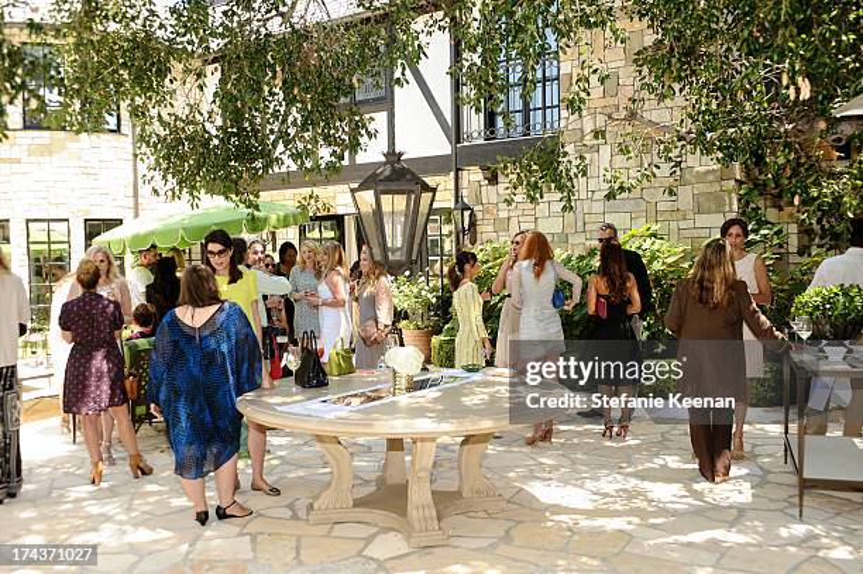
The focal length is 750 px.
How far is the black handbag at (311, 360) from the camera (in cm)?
459.8
